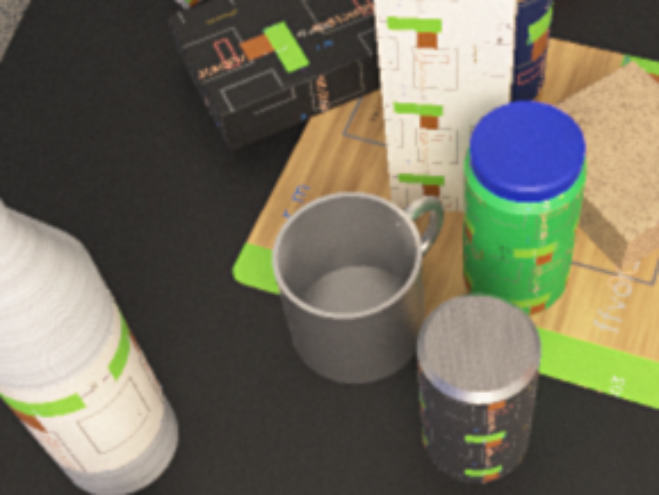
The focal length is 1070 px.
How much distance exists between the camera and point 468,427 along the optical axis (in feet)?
1.882

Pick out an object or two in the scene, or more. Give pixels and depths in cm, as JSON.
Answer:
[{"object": "mug", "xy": [354, 274], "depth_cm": 73.0}, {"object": "box", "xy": [646, 165], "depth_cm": 71.4}]

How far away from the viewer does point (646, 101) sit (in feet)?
2.442

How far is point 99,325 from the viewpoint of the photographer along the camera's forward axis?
1.764 feet

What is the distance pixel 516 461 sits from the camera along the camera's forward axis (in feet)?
2.087

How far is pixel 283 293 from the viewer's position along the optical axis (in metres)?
0.634

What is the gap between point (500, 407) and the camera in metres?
0.553

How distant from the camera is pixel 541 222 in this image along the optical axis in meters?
0.607

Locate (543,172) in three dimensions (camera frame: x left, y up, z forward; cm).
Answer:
(-11.9, 4.2, 59.1)

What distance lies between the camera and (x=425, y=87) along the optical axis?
652 millimetres
